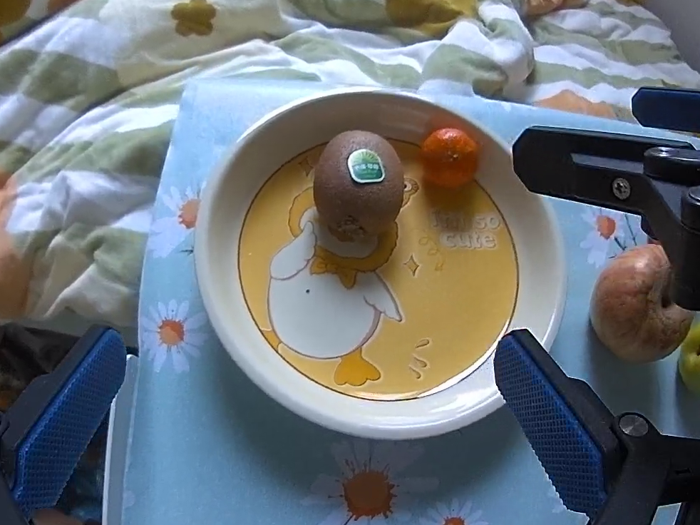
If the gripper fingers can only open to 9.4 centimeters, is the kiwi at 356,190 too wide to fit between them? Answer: no
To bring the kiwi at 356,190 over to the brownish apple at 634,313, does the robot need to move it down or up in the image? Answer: down
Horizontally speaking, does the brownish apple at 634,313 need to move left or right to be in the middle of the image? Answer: left
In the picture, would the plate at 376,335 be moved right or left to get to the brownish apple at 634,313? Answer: right
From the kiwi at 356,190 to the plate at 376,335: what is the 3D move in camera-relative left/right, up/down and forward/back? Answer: 1.1 centimeters to the right; 7.4 centimeters down; 0.3 centimeters back
